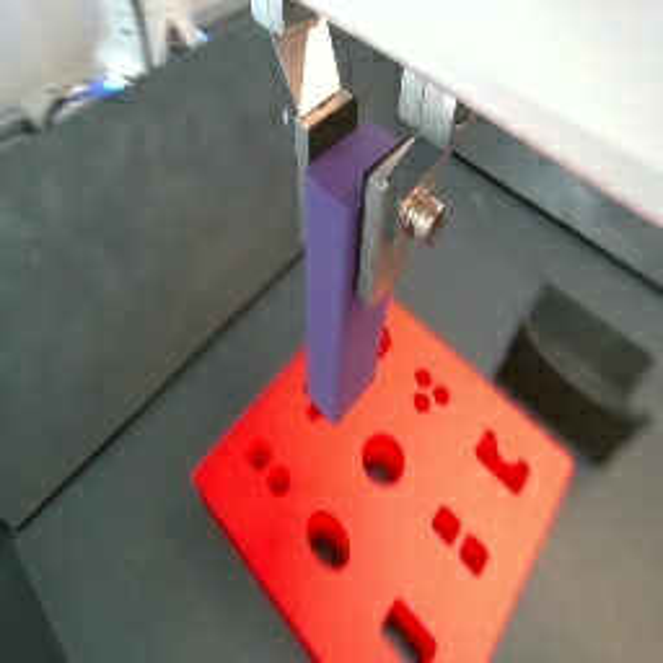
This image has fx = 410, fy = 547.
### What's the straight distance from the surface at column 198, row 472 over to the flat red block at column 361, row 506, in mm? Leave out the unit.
134

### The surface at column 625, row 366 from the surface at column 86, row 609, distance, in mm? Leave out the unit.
535

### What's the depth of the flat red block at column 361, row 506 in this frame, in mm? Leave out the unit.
321

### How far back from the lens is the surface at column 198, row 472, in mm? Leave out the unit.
330

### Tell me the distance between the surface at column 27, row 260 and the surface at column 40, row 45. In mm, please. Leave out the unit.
599

